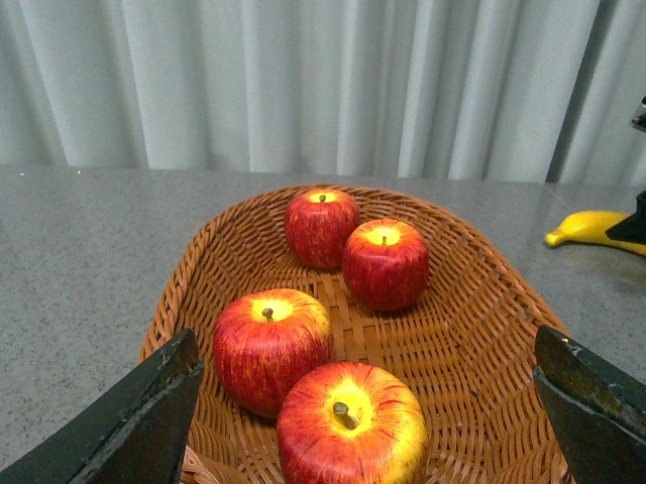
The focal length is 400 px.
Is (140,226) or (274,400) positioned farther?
(140,226)

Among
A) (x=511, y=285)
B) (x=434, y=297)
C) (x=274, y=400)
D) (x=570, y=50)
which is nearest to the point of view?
(x=274, y=400)

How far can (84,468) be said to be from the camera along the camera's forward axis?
0.199ft

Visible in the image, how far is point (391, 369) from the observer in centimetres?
27.9

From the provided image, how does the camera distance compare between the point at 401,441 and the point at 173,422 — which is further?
the point at 401,441

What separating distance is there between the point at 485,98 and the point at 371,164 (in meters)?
0.20

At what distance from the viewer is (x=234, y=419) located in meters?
0.23

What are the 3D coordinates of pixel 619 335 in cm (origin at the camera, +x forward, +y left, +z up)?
(33.2, -24.7, -7.3)

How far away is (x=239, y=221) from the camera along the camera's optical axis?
1.235ft

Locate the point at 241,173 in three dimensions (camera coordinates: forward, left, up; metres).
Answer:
(0.662, 0.132, 0.122)

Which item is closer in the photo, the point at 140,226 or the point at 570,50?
the point at 140,226

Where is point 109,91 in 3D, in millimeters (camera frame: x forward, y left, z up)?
(641, 342, 252)

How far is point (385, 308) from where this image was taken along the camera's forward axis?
31.5 centimetres

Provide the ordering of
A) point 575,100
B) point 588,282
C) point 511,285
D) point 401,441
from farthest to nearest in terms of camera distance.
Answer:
point 575,100, point 588,282, point 511,285, point 401,441

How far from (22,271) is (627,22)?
79.4 centimetres

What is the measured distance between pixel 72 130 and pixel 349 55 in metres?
0.45

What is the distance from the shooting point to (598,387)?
0.08 metres

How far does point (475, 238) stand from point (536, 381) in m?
0.25

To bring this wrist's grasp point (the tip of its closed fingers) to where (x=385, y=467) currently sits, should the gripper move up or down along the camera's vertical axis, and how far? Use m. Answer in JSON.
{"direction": "down", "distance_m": 0.065}

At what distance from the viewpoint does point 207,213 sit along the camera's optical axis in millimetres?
521

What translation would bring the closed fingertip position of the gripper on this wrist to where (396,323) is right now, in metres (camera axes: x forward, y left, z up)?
(0.219, -0.050, -0.039)

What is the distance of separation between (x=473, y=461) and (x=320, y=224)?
0.670ft

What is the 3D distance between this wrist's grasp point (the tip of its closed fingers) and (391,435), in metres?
0.09

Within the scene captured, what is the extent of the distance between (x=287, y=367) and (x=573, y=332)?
261 millimetres

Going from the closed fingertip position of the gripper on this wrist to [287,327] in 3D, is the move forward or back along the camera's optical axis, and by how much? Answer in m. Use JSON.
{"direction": "forward", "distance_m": 0.115}

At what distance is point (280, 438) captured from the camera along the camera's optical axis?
0.17 m

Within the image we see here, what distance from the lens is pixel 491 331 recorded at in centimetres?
27.7
